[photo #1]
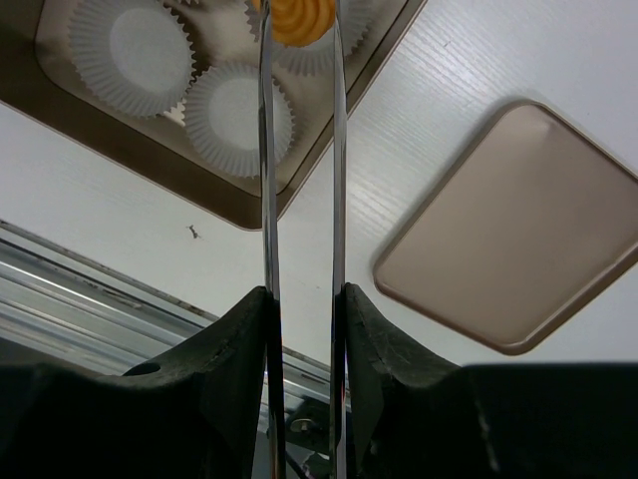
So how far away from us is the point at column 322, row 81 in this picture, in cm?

~26.0 centimeters.

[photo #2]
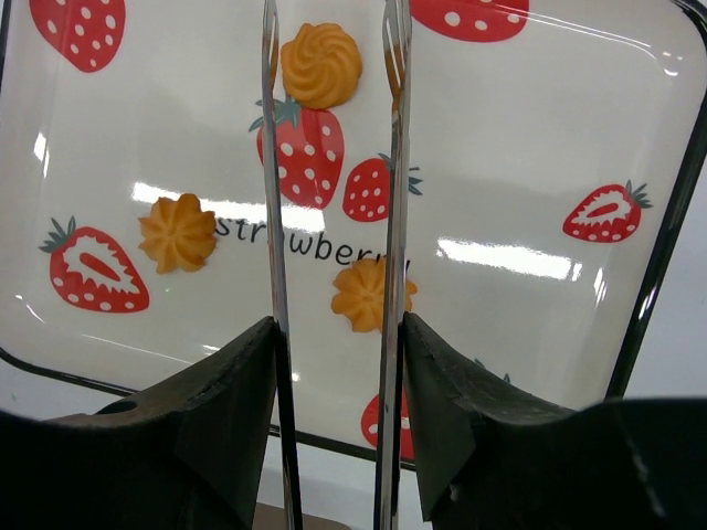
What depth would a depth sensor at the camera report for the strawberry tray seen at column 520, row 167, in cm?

~22.7 centimeters.

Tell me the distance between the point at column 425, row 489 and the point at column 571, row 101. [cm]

~20.6 centimeters.

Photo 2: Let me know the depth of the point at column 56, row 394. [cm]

~25.5 centimeters.

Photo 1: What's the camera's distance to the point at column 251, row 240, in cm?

~32.5 centimeters.

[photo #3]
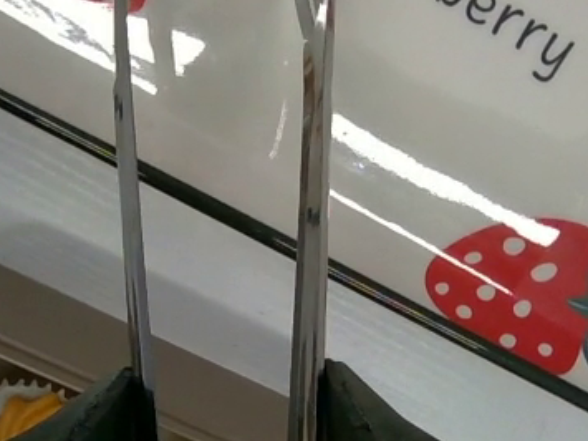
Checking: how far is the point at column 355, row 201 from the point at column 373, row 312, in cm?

~4.4 centimeters.

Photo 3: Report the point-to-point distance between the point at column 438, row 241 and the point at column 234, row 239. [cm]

~7.5 centimeters.

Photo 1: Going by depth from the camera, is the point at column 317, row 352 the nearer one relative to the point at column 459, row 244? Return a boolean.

False

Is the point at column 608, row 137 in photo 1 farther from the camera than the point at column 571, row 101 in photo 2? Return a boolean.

True

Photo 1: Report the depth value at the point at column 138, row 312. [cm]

~36.7 centimeters.

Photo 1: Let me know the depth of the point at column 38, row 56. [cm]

~24.8 centimeters.

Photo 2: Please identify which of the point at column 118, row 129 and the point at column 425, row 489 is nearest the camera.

The point at column 425, row 489.

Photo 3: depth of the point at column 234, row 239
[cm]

~24.2 centimeters.

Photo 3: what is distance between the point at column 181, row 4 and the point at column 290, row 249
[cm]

~9.0 centimeters.

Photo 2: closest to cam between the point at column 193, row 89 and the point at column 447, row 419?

The point at column 447, row 419.

